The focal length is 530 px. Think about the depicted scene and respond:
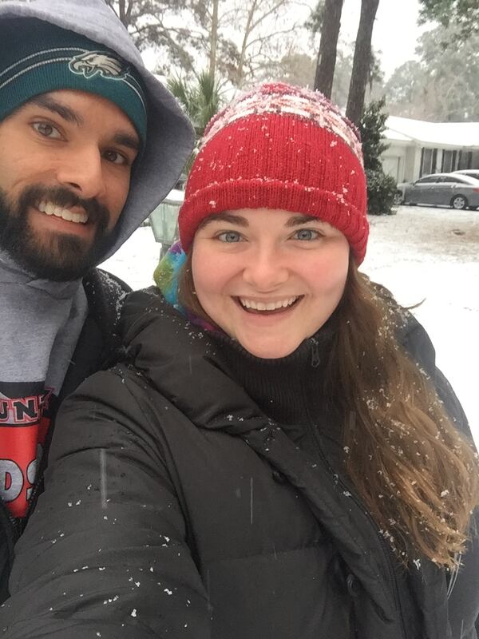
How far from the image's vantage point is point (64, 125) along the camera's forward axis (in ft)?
5.57

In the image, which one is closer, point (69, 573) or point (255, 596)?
point (69, 573)

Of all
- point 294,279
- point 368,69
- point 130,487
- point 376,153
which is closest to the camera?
point 130,487

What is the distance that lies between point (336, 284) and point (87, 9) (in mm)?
1234

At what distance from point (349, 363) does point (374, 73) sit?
70.7 feet

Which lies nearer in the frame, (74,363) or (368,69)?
(74,363)

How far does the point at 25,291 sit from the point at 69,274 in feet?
0.50

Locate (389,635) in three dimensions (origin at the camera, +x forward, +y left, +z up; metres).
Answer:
(1.29, -0.36, -0.77)

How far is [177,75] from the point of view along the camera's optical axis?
6703mm

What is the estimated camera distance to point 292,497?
129 centimetres

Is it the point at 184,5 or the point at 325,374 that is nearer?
the point at 325,374

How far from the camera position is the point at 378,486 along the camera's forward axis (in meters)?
1.47

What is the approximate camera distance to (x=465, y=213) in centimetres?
1969

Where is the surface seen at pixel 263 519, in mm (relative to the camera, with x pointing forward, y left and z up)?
(1234, -57, -466)

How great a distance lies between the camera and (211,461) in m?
1.25

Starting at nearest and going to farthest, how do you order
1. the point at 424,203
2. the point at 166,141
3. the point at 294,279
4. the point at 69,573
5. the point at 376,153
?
the point at 69,573
the point at 294,279
the point at 166,141
the point at 376,153
the point at 424,203

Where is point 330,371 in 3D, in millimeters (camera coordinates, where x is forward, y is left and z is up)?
(1664, -287, -162)

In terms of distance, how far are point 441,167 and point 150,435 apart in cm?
3414

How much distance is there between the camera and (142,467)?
1205 mm

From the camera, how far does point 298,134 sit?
1507mm

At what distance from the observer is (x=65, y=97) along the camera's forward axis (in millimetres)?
1689

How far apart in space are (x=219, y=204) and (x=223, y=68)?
26863mm

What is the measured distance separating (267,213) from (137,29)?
25.5m
